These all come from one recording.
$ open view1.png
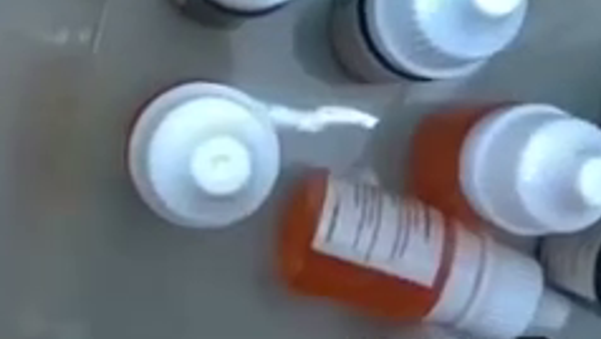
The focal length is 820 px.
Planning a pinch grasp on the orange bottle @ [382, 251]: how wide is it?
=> about 18 mm
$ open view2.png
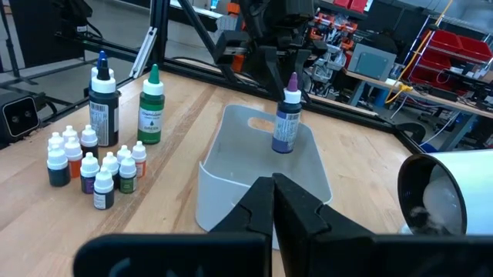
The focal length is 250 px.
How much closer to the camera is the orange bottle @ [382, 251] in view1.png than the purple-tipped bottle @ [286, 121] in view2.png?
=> 231 mm
